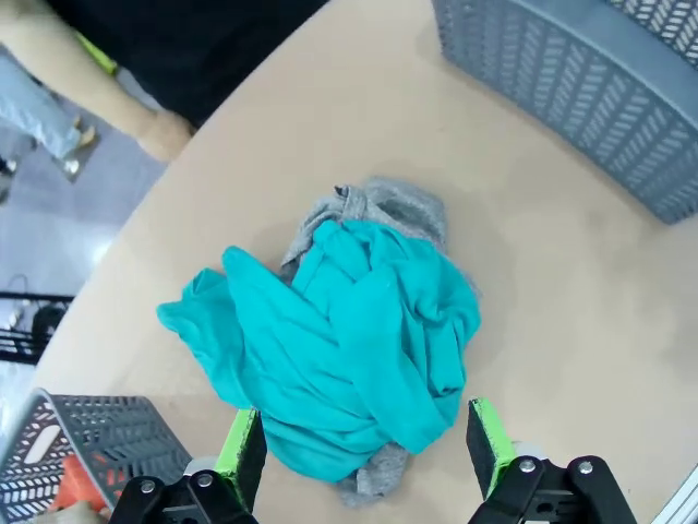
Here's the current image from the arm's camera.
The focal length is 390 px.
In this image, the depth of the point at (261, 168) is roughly 352 mm.
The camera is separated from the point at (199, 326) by 304 mm.
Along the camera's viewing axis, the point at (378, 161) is 330 mm out.
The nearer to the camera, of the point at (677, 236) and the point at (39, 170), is the point at (677, 236).
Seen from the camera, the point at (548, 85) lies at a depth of 252 mm.
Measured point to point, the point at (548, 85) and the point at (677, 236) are 178 mm apart.
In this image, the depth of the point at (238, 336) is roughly 306 mm.
